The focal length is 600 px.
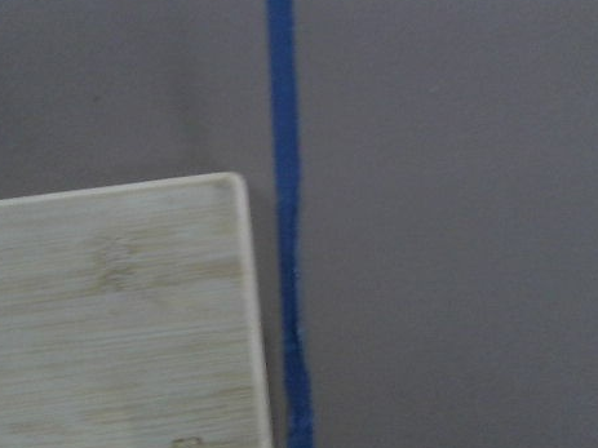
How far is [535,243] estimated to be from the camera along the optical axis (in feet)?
0.729

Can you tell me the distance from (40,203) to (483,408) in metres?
0.173

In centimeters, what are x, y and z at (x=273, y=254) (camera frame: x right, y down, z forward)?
(-0.9, 1.1, 21.6)

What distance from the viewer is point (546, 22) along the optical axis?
0.219 metres

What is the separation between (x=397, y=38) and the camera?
0.713 ft

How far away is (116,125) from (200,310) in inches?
2.83

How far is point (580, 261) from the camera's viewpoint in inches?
8.78

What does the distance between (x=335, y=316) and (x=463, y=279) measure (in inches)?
1.94

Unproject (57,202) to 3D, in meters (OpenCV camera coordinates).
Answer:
(-0.081, -0.007, 0.203)

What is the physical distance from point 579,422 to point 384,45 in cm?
15.8

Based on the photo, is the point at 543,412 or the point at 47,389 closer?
the point at 47,389

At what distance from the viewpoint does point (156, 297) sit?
204mm

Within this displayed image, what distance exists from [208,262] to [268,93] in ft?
0.211

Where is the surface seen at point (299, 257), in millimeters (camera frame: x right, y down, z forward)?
(0, 12, 217)

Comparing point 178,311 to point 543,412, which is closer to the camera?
point 178,311

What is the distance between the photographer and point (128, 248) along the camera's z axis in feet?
0.667

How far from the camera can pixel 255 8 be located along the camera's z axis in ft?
0.705

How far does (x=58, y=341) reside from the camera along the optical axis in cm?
20.3

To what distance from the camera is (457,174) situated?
220 mm

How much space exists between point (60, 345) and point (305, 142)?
109 millimetres
